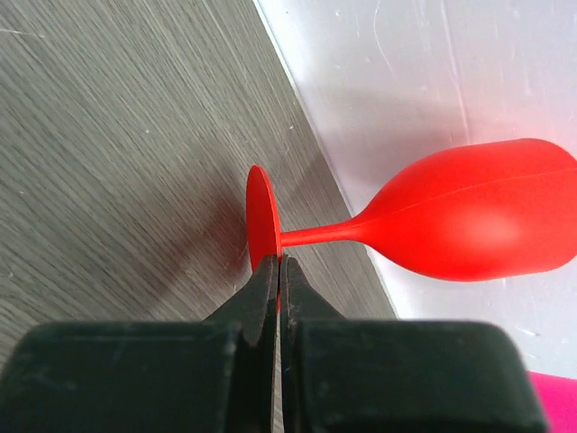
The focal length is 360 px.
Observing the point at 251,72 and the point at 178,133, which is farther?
the point at 251,72

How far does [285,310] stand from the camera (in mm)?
87

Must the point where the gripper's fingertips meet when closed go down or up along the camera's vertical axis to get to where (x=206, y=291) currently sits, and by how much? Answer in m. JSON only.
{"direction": "down", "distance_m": 0.020}

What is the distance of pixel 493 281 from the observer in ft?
1.071

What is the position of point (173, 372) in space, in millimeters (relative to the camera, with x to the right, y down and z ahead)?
(-10, 14, 32)

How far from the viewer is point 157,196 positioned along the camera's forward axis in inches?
6.53

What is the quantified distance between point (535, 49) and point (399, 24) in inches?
2.96

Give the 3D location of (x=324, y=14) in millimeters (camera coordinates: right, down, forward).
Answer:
(27, -135, 231)

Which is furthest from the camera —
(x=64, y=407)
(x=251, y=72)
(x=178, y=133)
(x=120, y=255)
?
(x=251, y=72)

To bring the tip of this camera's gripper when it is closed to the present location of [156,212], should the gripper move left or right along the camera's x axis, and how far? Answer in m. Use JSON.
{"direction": "left", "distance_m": 0.057}

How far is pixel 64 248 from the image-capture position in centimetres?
13.5

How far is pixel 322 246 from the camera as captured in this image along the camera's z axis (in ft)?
0.902

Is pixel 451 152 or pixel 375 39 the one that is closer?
pixel 451 152

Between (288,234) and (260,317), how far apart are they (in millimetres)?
82

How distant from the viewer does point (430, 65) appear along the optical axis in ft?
0.733

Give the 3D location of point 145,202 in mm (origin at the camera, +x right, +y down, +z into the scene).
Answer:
(-63, -8, 161)

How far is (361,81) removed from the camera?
9.89 inches

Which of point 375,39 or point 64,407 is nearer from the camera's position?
point 64,407

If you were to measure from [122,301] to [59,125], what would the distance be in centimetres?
7.5

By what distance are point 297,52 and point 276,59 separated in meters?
0.025

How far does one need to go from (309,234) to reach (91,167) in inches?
3.80

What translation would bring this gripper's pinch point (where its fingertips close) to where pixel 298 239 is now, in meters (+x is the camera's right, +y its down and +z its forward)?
(0.009, -0.009, 0.013)

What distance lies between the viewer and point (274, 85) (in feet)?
0.759

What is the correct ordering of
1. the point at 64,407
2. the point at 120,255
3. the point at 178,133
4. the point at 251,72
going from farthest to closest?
the point at 251,72, the point at 178,133, the point at 120,255, the point at 64,407

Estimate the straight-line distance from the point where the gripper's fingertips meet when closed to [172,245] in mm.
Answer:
57

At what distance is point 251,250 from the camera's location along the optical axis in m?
0.194

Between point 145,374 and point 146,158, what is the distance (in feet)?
0.477
